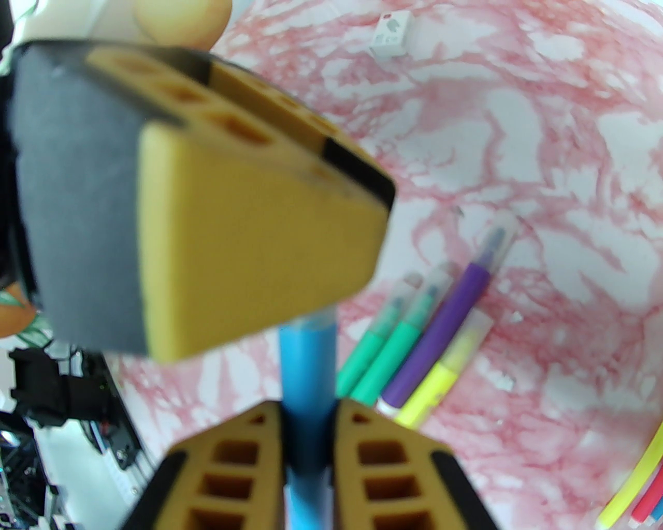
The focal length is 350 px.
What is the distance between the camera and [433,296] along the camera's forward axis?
186 mm

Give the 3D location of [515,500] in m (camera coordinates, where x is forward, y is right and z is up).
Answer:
(0.123, 0.116, -0.142)

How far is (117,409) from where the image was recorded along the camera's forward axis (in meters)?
0.330

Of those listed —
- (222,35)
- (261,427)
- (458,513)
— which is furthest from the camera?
(222,35)

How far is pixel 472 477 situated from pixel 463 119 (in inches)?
9.12

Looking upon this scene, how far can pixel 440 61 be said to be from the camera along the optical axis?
0.772ft

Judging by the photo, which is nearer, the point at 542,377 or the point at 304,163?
the point at 304,163

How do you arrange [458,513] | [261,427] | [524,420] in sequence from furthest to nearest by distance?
1. [524,420]
2. [261,427]
3. [458,513]

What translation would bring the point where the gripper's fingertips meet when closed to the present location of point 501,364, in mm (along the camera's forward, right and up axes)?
(69, 102, -13)

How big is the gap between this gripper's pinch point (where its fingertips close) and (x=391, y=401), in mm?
101

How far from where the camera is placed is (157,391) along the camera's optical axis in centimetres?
31.0

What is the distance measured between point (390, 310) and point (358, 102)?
176mm

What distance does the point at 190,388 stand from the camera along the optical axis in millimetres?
283

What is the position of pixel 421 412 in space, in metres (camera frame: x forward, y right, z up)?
(0.164, 0.060, -0.088)

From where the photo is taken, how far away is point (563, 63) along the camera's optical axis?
0.172 metres

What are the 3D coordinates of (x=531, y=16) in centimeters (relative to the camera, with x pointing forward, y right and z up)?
(19.4, 19.4, 20.6)

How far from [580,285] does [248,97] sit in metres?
0.186

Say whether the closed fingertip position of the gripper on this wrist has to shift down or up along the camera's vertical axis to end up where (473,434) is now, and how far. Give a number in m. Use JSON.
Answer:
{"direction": "down", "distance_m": 0.054}

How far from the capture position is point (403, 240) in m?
0.215

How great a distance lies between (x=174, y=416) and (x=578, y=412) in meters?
0.328

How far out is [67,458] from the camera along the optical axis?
42.5 centimetres

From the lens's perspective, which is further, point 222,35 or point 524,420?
point 222,35

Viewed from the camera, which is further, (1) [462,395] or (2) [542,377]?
(1) [462,395]

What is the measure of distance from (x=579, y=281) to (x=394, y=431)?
0.152 m

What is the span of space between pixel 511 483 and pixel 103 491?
52.3 centimetres

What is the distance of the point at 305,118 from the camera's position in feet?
0.262

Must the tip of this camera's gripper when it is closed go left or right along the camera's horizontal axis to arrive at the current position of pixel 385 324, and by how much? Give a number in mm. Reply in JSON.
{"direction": "right", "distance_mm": 41}
